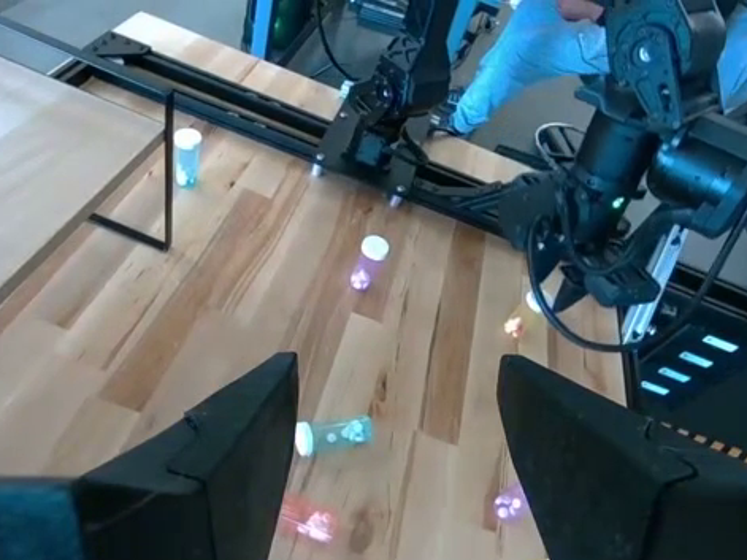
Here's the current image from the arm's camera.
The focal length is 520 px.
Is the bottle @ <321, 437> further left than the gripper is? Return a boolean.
true

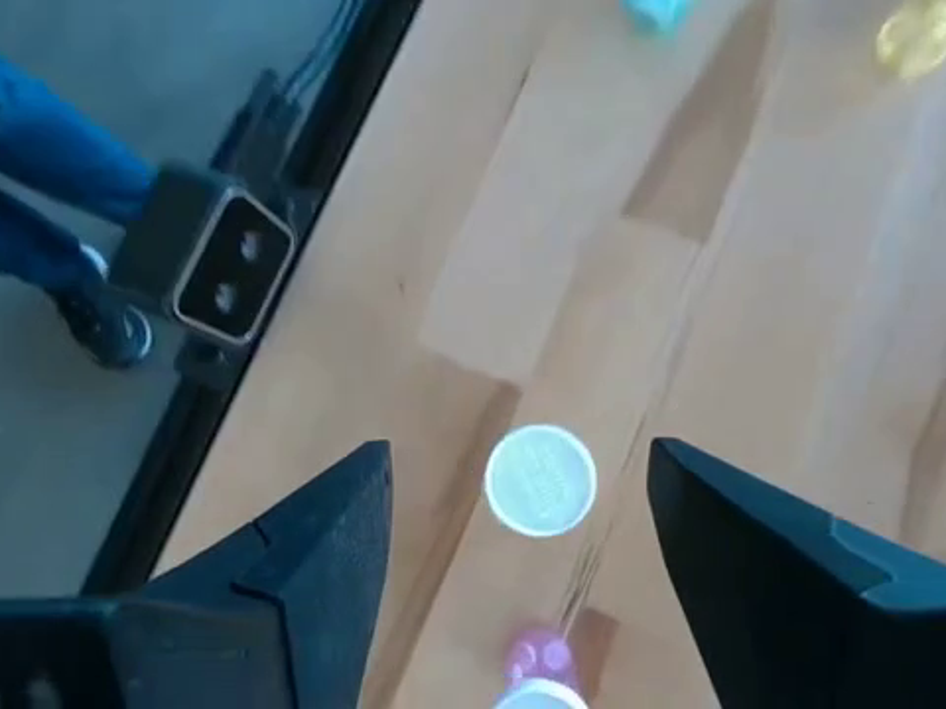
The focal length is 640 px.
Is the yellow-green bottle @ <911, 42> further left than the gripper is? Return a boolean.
false

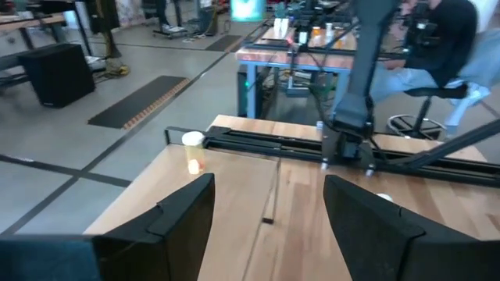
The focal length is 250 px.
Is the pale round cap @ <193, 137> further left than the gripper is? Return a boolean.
true

